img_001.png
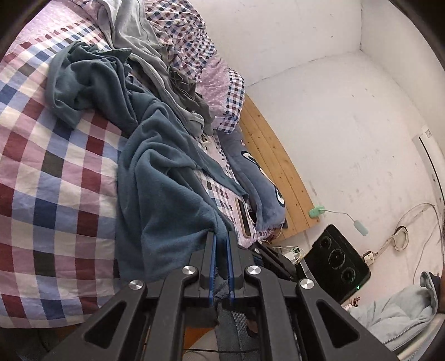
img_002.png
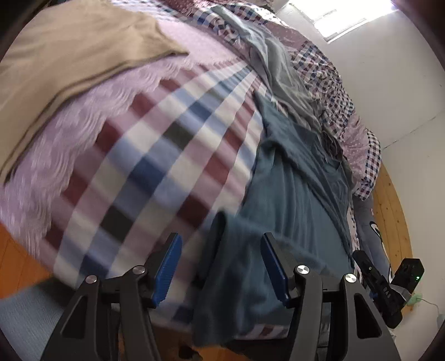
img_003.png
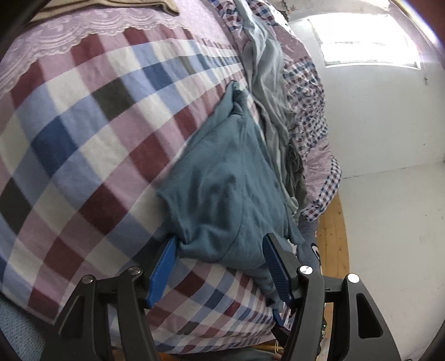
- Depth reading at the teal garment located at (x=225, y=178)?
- 14.6 centimeters.
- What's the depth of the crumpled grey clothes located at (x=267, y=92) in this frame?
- 49.0 centimeters.
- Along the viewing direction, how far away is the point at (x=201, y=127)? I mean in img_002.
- 16.5 centimeters.
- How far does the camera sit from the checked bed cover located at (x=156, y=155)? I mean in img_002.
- 13.2 centimeters.
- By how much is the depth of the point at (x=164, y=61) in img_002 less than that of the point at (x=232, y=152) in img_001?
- 94.8 centimeters.
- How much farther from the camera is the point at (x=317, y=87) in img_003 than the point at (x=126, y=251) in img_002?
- 60.4 centimeters.
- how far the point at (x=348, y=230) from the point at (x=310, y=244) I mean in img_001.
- 33.3 centimeters.
